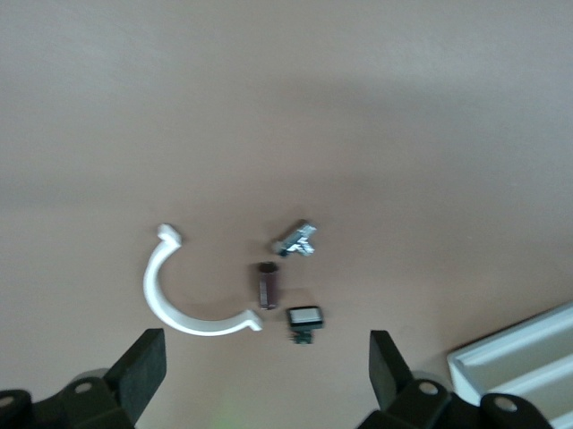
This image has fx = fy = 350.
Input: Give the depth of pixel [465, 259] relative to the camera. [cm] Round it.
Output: approximately 54 centimeters
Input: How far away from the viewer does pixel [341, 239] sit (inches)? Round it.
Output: approximately 19 inches
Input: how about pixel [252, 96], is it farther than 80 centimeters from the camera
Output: no
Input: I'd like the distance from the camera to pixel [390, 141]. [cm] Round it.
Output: approximately 44 centimeters
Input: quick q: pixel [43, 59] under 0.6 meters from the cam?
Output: yes
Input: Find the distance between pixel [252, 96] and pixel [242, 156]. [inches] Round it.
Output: approximately 3 inches
